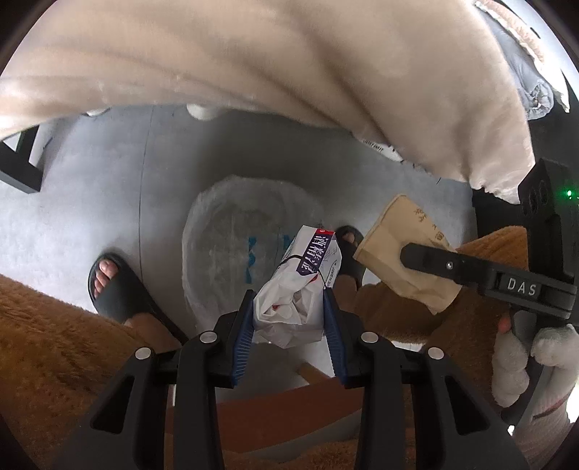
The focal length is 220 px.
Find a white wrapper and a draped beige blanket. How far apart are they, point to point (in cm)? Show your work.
White wrapper: at (300, 289), depth ~ 10.9 cm
Draped beige blanket: at (290, 54), depth ~ 10.2 cm
Difference in the image plane ~ 13.9 cm
Depth difference = 10.9 - 10.2 = 0.7 cm
Distance = sqrt(difference in the image plane**2 + depth difference**2) = sqrt(13.9**2 + 0.7**2) = 13.9 cm
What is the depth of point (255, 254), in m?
0.442
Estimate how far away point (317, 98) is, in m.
0.149
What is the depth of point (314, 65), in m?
0.112
